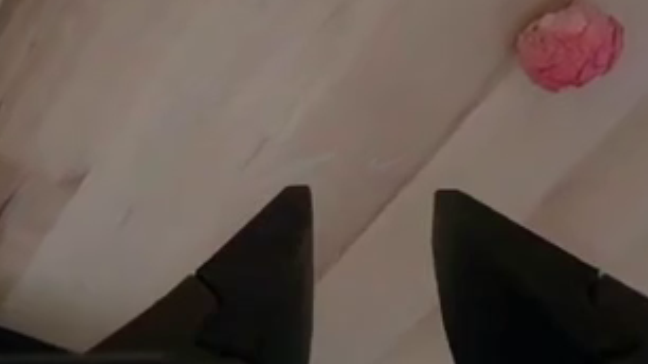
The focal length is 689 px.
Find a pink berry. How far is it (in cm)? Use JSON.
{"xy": [568, 49], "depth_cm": 19.4}
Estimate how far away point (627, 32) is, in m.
0.21
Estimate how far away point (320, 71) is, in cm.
20.8
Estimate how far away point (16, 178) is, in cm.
21.4
